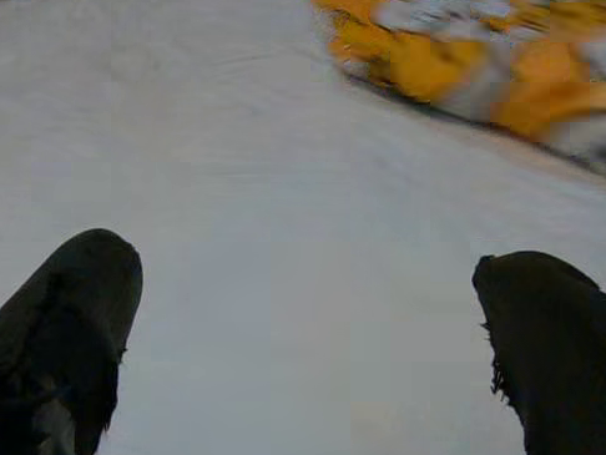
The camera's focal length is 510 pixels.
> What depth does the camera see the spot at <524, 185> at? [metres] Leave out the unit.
0.414
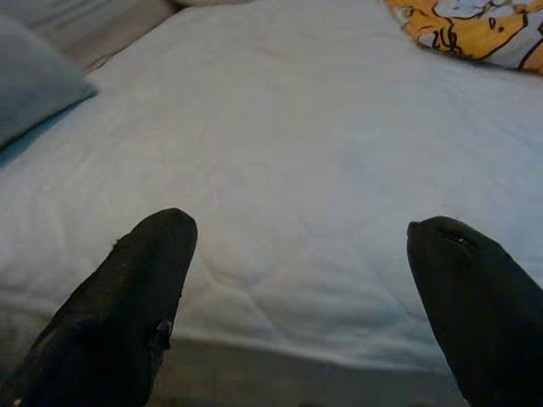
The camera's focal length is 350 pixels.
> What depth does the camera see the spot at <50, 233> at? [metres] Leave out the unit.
0.411
